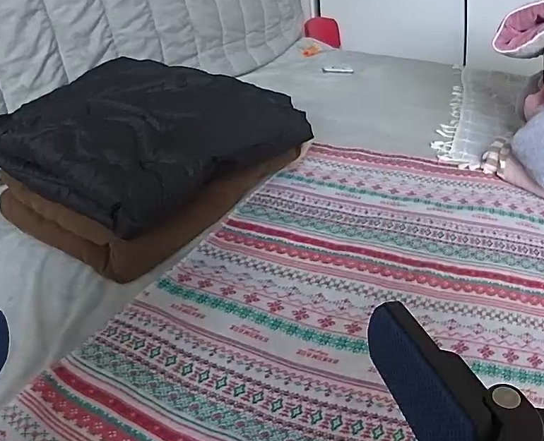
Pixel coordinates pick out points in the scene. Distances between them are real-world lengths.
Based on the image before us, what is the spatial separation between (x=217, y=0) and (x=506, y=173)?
0.889m

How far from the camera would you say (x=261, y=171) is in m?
0.664

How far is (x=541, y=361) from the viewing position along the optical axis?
37.0cm

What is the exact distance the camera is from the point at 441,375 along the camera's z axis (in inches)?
3.30

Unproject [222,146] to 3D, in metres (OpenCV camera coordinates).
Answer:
(-0.058, -0.089, 0.519)

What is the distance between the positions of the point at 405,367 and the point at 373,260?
44.0 centimetres

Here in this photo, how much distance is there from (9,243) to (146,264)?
203 millimetres

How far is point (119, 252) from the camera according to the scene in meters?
0.459

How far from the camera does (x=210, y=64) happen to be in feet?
3.586

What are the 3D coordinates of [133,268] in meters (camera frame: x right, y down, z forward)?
(-0.155, 0.056, 0.476)

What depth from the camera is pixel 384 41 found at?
7.318ft

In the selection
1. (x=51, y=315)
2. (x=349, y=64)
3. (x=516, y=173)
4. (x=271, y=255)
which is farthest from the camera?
(x=349, y=64)

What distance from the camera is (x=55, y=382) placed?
333 millimetres

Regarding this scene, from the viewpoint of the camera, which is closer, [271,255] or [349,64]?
[271,255]

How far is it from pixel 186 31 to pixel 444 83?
0.783 m

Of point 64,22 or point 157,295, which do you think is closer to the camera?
point 157,295

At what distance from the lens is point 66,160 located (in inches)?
17.50
